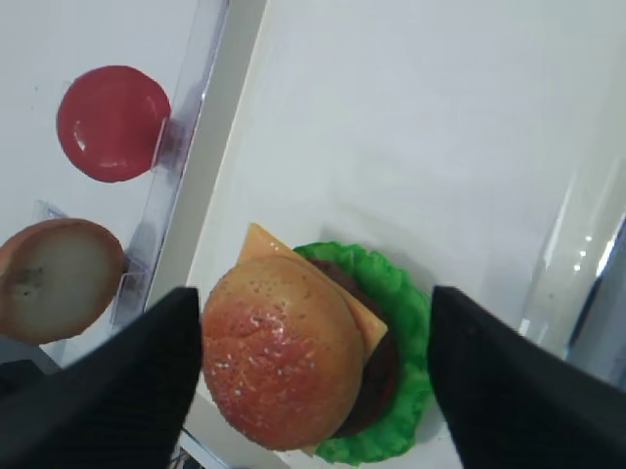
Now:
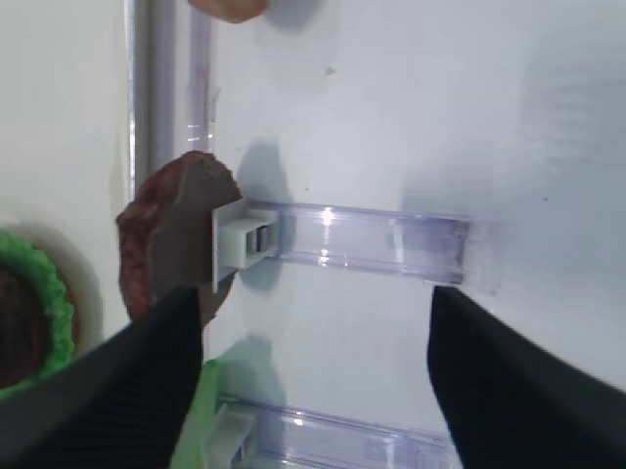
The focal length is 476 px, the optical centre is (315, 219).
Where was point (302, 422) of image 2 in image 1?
out of view
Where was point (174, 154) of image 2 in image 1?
out of view
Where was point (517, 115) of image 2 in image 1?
out of view
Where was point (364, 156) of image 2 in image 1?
out of view
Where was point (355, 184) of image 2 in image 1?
out of view
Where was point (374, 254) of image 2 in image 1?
out of view
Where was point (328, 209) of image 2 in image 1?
out of view
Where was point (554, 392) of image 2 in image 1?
on the gripper
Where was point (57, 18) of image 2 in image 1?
[540, 27]
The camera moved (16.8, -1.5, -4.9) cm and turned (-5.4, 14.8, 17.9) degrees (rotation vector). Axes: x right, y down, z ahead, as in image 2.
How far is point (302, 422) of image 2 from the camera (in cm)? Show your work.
Same point in image 1: out of view, so can't triangulate
Depth: about 29.2 cm
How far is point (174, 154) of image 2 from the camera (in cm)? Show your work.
Same point in image 1: out of view, so can't triangulate
Depth: about 28.5 cm
